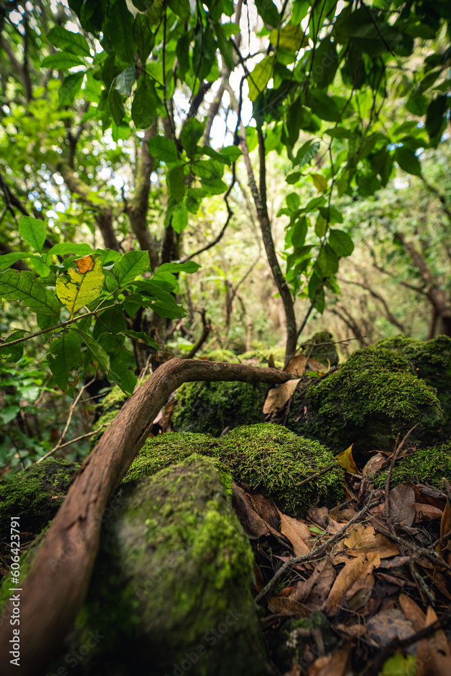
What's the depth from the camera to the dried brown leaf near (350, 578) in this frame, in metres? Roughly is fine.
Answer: 0.40 metres
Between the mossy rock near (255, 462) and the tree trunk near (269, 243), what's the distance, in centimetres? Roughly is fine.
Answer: 57 centimetres
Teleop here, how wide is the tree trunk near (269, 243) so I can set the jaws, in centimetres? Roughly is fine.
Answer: 3 centimetres
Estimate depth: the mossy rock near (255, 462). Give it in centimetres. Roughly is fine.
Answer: 56 centimetres
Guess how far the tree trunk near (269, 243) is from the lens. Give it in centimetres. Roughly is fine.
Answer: 88 centimetres
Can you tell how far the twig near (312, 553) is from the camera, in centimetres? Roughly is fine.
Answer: 42 centimetres
